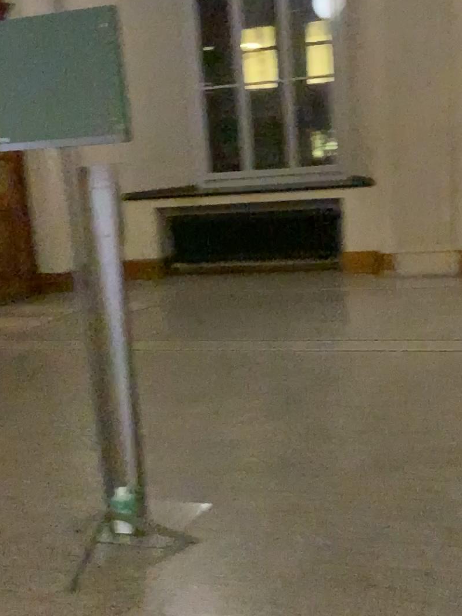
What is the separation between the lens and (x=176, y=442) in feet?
14.5

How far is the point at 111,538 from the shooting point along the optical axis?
3.32 meters

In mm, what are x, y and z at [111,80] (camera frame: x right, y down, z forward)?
(-372, -706, 2920)

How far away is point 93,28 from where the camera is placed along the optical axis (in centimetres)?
293

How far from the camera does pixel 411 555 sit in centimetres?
302

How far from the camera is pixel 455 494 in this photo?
3.50 metres

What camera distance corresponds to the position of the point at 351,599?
9.09ft

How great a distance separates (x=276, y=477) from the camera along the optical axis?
386 centimetres

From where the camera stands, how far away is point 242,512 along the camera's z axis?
352cm

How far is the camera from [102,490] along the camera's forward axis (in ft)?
11.3
